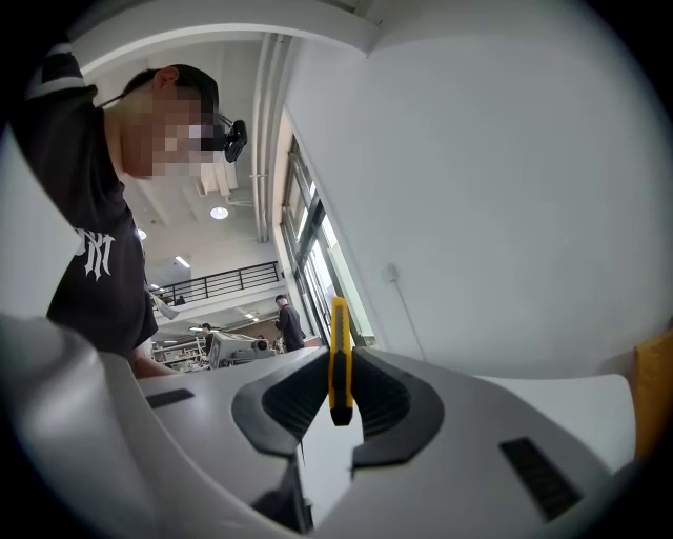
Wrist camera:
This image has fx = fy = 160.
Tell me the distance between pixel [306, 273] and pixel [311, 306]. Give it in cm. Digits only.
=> 76.9
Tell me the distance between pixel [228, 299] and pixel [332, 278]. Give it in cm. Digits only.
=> 432.4
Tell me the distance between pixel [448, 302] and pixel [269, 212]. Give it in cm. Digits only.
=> 489.1
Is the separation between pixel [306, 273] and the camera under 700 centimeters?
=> Yes.
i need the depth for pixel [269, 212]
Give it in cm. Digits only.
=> 437.0
